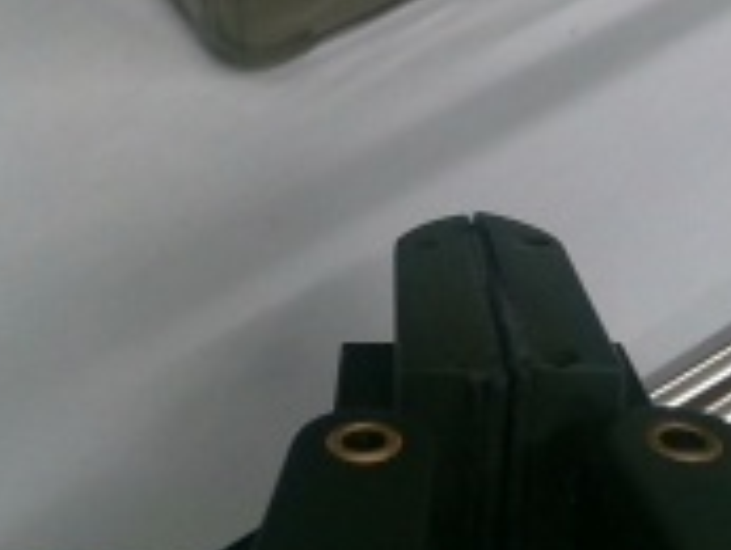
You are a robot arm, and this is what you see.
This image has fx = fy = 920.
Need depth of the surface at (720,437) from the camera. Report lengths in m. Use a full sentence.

From the viewpoint of this photo, the surface at (720,437) is 0.071 metres away.

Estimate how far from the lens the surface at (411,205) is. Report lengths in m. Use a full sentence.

The z-distance from the camera to the surface at (411,205) is 0.138 metres.

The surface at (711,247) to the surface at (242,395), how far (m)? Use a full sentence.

Taking depth into account, the surface at (711,247) and the surface at (242,395) are 0.073 metres apart.

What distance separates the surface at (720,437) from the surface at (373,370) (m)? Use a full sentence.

The surface at (720,437) and the surface at (373,370) sit about 0.031 metres from each other.

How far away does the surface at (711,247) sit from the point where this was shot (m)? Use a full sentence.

The surface at (711,247) sits 0.138 metres from the camera.

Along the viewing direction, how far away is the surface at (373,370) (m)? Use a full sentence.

The surface at (373,370) is at a depth of 0.087 metres.

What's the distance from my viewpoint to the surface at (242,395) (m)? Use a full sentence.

The distance between the lens and the surface at (242,395) is 0.123 metres.

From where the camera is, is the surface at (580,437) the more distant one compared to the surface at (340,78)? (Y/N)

N

